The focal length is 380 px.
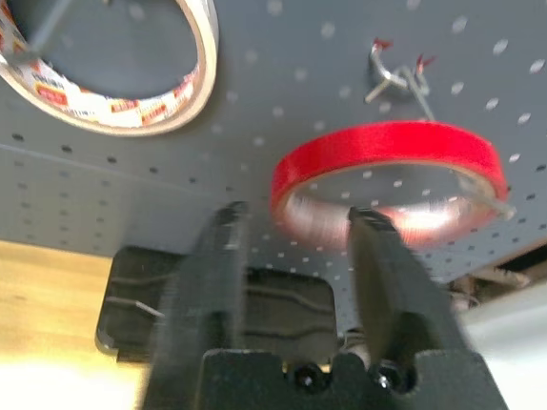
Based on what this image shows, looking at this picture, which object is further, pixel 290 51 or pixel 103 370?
pixel 103 370

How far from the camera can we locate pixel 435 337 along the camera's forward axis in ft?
0.263

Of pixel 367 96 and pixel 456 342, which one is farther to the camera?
pixel 367 96

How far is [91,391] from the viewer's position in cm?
28.4

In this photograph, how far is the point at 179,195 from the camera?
265 millimetres

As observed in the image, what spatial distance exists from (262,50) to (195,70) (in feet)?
0.106

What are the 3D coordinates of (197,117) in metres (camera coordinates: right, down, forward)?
(-0.041, -0.047, 0.205)

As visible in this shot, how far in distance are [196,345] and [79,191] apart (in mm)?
217

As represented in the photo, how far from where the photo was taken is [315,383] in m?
0.064

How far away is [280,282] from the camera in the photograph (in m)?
0.364

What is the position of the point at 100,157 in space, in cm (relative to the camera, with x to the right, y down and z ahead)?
(-10.6, -2.9, 22.9)

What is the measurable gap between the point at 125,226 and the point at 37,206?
2.45 inches

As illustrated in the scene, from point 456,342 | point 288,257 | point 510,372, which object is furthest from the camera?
point 510,372

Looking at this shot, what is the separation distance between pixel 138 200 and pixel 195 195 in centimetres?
4.1

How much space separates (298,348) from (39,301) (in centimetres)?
22.1

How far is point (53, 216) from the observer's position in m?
0.280

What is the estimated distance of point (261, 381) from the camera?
6.2 centimetres

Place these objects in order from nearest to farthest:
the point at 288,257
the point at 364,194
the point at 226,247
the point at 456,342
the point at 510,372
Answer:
the point at 456,342 → the point at 226,247 → the point at 364,194 → the point at 288,257 → the point at 510,372

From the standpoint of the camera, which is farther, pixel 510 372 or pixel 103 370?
pixel 510 372

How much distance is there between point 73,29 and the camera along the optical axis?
154 mm

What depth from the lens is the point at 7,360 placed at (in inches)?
10.66

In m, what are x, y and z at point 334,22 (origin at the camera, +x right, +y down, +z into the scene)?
(0.027, -0.080, 0.165)

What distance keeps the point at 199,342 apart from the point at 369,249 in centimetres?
5.7
